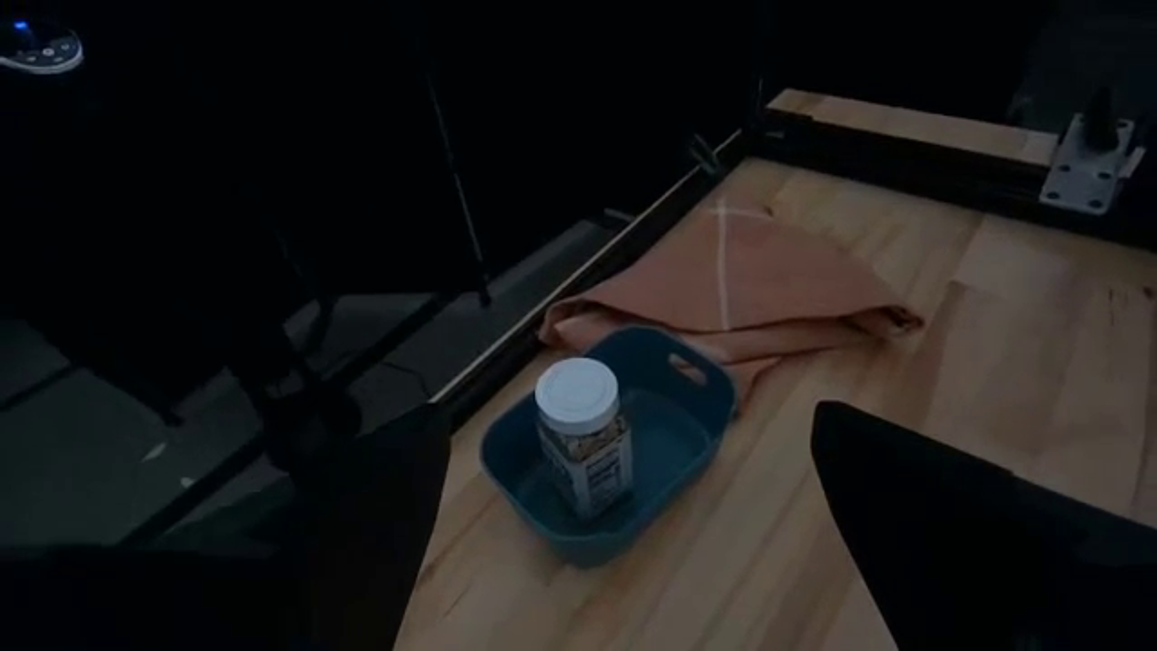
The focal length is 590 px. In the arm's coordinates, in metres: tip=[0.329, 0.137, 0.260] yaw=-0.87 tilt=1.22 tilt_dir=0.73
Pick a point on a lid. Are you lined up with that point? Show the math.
Lid: pixel (575, 389)
Where the gripper would land if lowered vertically: below the picture
Error right in the picture ≈ -0.027 m
Error up in the picture ≈ 0.150 m
Picture right, in the arm's axes = (cos(yaw), sin(yaw)) = (cos(-0.87), sin(-0.87)) = (0.645, -0.764)
Picture up, in the arm's axes = (-sin(yaw), cos(yaw)) = (0.764, 0.645)
Move = error right * picture right + error up * picture up = -0.027 * (0.645, -0.764) + 0.150 * (0.764, 0.645) = (0.097, 0.117) m
New position = tip + move = (0.329, 0.137) + (0.097, 0.117) = (0.426, 0.254) m
Length of the move = sqrt(0.097^2 + 0.117^2) = 0.152 m
Lined up (within 0.02 m)? 0.152 >= 0.02, so no
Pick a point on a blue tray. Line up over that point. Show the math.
Blue tray: pixel (677, 407)
Where the gripper would land if lowered vertically: below the picture
Error right in the picture ≈ 0.038 m
Error up in the picture ≈ 0.217 m
Picture right, in the arm's axes = (cos(yaw), sin(yaw)) = (cos(-0.87), sin(-0.87)) = (0.645, -0.764)
Picture up, in the arm's axes = (-sin(yaw), cos(yaw)) = (0.764, 0.645)
Move = error right * picture right + error up * picture up = 0.038 * (0.645, -0.764) + 0.217 * (0.764, 0.645) = (0.190, 0.111) m
New position = tip + move = (0.329, 0.137) + (0.190, 0.111) = (0.519, 0.248) m
Length of the move = sqrt(0.190^2 + 0.111^2) = 0.220 m
Lined up before moving (within 0.02 m)? 0.220 >= 0.02, so no
